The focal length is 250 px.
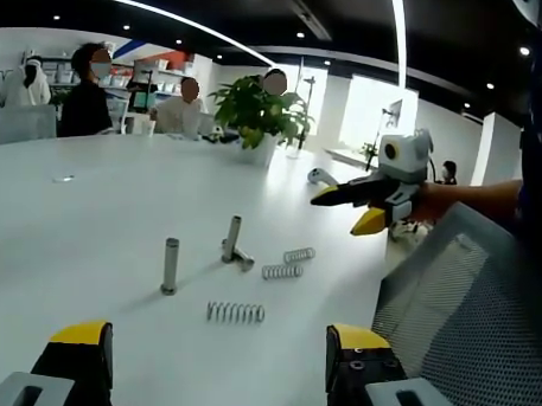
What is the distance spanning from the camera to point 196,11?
3.510 m

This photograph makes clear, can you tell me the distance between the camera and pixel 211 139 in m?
1.351

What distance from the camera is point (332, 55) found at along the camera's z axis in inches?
174.29

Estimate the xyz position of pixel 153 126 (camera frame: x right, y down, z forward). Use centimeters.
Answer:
(-61.2, -42.1, 118.9)

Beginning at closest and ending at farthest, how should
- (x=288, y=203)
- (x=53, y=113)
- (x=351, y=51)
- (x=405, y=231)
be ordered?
(x=288, y=203) → (x=53, y=113) → (x=405, y=231) → (x=351, y=51)

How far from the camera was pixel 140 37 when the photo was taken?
3.927 meters

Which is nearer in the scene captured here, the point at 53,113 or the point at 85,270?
the point at 85,270

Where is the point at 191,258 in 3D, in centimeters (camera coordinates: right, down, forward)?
(-9.5, 6.8, 28.7)

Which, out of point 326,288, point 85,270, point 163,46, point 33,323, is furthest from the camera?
point 163,46

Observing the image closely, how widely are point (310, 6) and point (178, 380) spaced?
439.7cm

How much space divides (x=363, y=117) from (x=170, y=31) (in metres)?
4.466

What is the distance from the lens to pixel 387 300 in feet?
1.014

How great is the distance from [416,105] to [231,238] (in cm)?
534.6

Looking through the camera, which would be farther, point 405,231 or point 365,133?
point 365,133

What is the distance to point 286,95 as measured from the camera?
83.2 centimetres

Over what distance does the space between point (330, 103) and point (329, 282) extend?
17.022 feet

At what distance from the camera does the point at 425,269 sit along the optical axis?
29.2 cm

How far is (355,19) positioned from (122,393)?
461.1cm

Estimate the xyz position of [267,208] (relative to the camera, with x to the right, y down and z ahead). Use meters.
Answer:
(-0.007, 0.012, 0.525)

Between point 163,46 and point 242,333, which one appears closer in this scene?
point 242,333

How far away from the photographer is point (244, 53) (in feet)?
17.995

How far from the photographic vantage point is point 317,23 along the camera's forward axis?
11.310 ft

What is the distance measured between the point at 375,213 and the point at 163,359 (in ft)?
0.862
